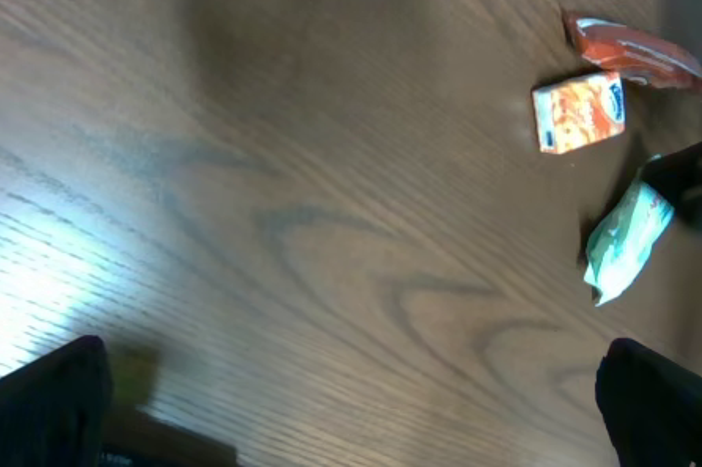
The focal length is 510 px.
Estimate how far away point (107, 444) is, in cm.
32.9
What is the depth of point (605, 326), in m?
0.48
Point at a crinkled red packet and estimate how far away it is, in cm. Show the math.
Position in the image: (652, 63)
Opposite edges: (629, 79), (644, 34)
Apparent span = √((644 − 629)² + (79 − 34)²) = 47 px
Actual span ≈ 4.2 cm
Depth = focal length × actual span / apparent span = 510 × 4.2 / 47 = 45.6 cm
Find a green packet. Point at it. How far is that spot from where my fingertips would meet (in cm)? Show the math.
Where the fingertips would meet: at (347, 366), depth ≈ 9.5 cm
Green packet: at (630, 228), depth ≈ 43.9 cm
Ahead = object depth − fingertip depth = 43.9 − 9.5 = 34.4 cm
Right of the fingertips ≈ 24.1 cm
Down from the fingertips ≈ 0.4 cm
Straight-line distance = √(ahead² + right² + down²) = √(34.4² + 24.1² + 0.4²) = 42.0 cm
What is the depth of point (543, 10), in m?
0.42
